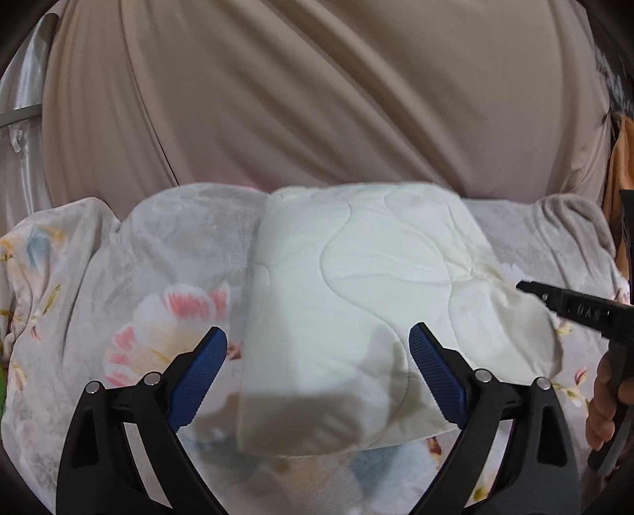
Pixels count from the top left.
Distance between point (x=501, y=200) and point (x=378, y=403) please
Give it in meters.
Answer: 0.590 m
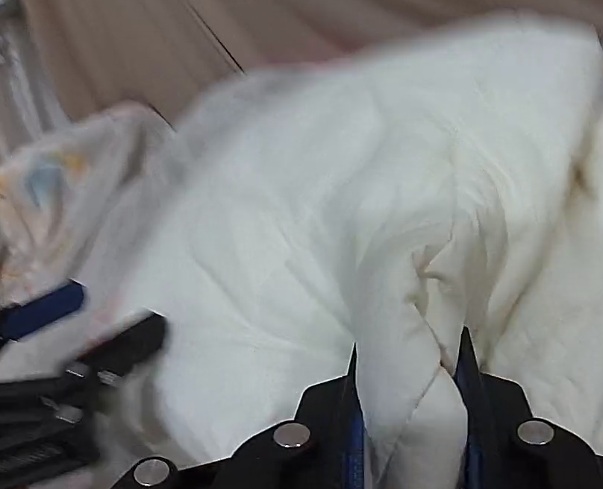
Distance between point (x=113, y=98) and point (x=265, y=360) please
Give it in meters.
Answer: 0.784 m
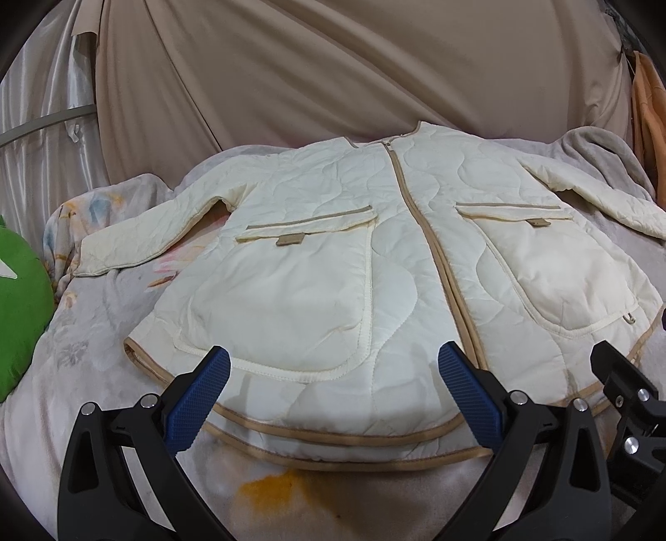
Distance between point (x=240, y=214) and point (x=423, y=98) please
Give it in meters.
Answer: 0.462 m
